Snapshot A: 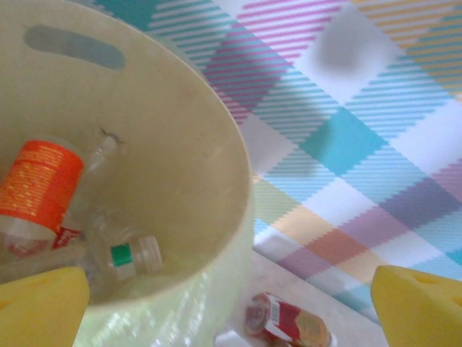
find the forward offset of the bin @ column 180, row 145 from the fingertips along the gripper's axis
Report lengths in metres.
0.240
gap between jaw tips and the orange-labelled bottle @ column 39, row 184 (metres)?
0.225
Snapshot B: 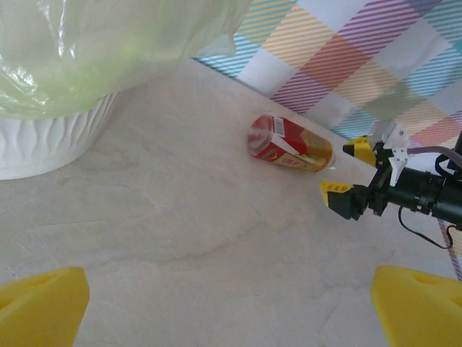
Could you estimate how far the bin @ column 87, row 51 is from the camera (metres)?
0.151
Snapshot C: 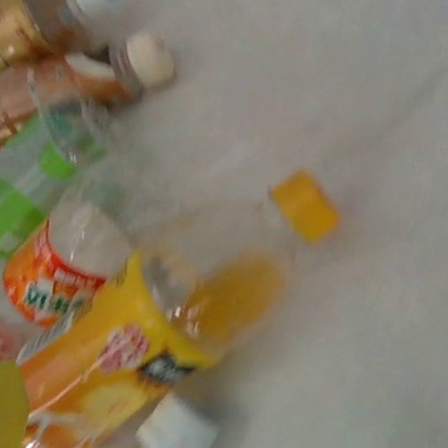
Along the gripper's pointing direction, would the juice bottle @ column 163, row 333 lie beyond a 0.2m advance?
no
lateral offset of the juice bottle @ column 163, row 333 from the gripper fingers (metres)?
left: 0.047
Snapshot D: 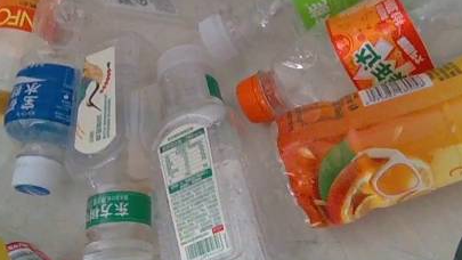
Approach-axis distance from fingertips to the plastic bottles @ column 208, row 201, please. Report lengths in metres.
0.110
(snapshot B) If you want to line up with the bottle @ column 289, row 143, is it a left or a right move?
right
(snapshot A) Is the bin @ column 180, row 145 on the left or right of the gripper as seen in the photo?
left
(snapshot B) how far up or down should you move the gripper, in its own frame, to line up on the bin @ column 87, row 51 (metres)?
up: 0.065
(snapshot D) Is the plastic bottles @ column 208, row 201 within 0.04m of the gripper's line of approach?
no
